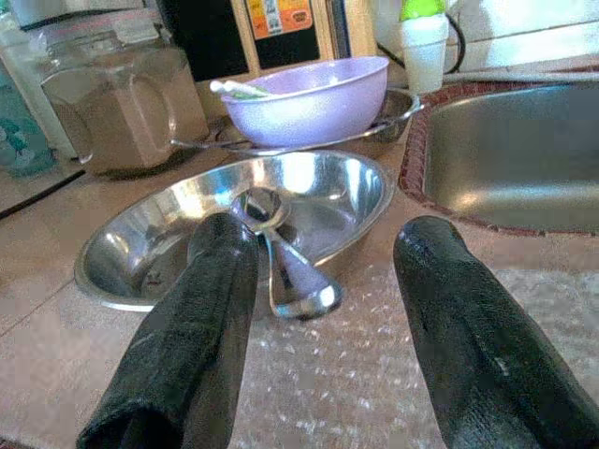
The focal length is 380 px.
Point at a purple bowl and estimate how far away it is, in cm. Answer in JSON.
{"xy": [309, 98], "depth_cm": 26.5}
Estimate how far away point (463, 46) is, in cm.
47.0
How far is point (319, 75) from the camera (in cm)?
37.4
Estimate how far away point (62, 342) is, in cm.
17.8
